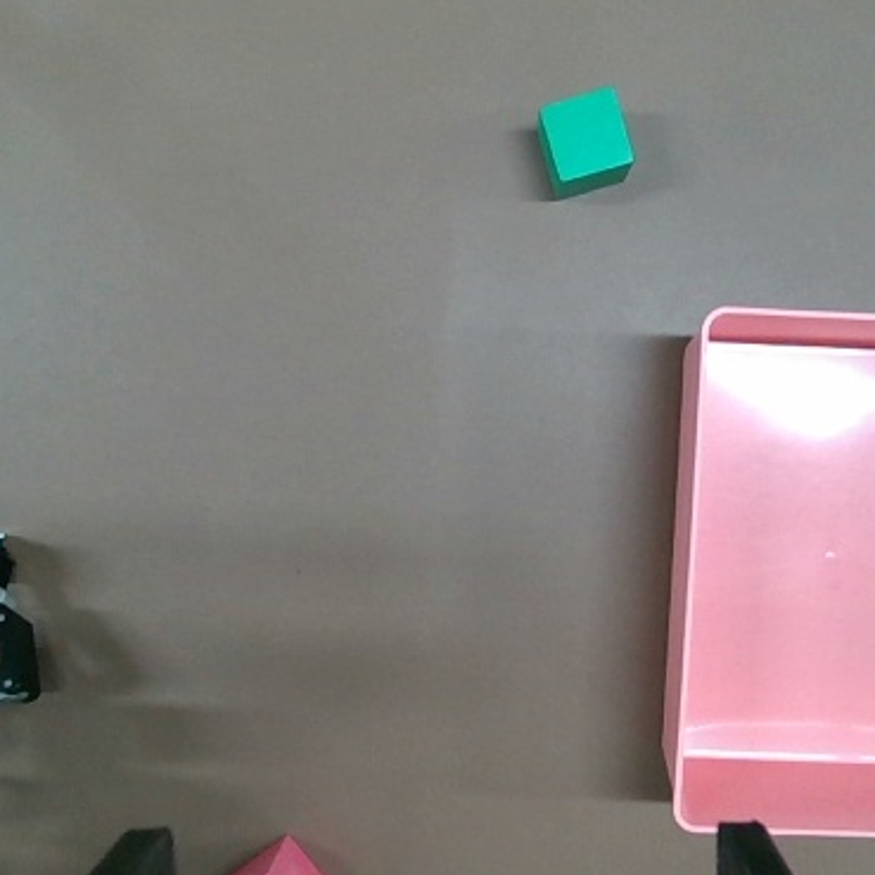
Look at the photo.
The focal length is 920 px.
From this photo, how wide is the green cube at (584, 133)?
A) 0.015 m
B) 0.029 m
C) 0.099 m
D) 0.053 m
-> D) 0.053 m
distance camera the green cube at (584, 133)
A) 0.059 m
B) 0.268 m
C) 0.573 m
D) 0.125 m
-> C) 0.573 m
